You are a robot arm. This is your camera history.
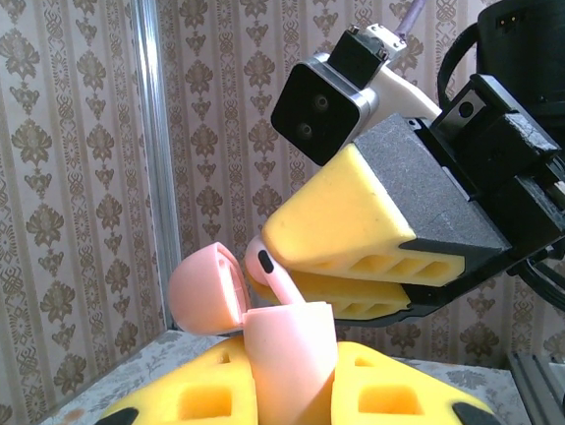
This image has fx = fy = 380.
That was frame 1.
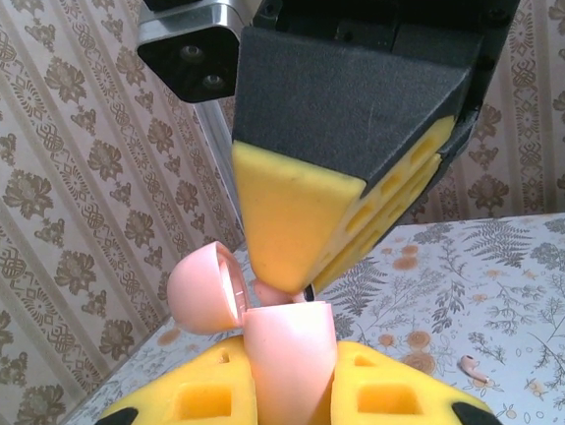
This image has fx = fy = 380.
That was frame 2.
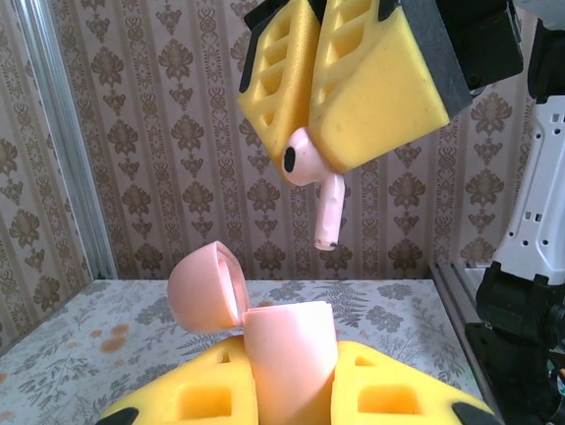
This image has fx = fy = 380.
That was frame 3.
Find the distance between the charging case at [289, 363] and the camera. It's roughly 7.4 centimeters from the lens.
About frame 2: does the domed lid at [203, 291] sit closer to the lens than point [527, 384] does Yes.
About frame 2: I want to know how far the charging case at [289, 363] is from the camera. It's 7.3 centimeters away.
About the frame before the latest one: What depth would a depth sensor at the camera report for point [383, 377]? I'd estimate 7.1 centimeters.
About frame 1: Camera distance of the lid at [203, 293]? It's roughly 8.1 centimeters from the lens.
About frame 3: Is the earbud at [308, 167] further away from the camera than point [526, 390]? No.
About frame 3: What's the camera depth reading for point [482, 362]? About 48.5 centimeters.
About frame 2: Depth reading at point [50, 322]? Looks like 55.9 centimeters.
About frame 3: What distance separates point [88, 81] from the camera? Close to 76.0 centimeters.
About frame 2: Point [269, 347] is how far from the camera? I'd estimate 7.5 centimeters.
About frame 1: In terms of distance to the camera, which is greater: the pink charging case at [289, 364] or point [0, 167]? Point [0, 167] is further away.
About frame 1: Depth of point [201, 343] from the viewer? Point [201, 343] sits about 79.8 centimeters away.
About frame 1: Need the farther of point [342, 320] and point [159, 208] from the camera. It would be point [159, 208].
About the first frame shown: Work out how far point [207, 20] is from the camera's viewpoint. Approximately 80.8 centimeters.
